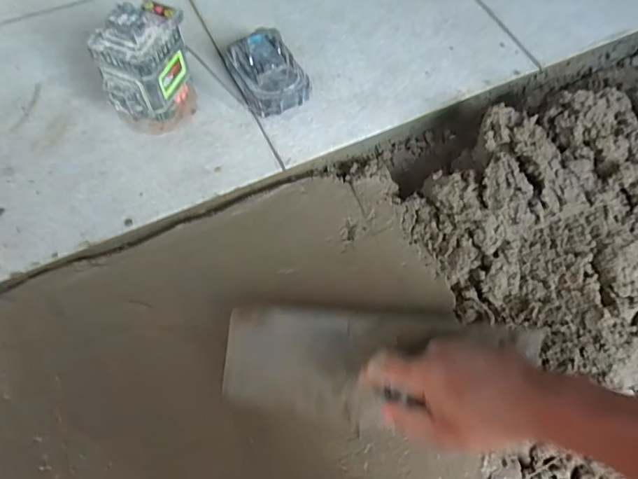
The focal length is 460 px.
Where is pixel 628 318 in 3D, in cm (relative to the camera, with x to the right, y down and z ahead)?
(32.3, 8.2, 47.8)

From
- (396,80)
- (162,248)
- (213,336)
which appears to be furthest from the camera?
(396,80)

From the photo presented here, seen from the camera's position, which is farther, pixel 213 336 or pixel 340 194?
pixel 340 194

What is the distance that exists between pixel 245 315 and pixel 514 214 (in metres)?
0.31

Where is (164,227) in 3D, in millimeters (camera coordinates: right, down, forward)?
(-183, -14, 541)

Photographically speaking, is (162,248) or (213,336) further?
(162,248)

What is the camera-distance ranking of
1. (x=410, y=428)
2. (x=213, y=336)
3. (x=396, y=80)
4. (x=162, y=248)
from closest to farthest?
(x=410, y=428) → (x=213, y=336) → (x=162, y=248) → (x=396, y=80)

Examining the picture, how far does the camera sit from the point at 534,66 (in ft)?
2.17

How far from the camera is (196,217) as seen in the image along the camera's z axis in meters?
0.55

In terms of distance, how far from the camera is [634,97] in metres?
0.60

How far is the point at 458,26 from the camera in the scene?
0.69m

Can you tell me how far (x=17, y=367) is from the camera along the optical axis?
458 mm

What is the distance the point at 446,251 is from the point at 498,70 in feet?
1.01

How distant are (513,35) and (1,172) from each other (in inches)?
28.51

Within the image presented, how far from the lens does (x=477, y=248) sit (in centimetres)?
50.6

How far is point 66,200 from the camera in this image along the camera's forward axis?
53.9 cm

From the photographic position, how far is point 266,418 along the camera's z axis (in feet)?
1.42

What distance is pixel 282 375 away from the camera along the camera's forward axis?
1.445 feet

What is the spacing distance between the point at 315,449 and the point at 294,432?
0.02 m

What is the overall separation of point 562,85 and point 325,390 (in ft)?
1.98

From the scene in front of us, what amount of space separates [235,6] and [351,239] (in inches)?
16.79

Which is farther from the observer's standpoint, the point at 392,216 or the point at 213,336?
the point at 392,216

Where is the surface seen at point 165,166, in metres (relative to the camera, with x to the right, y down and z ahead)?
(-0.189, -0.090, 0.564)
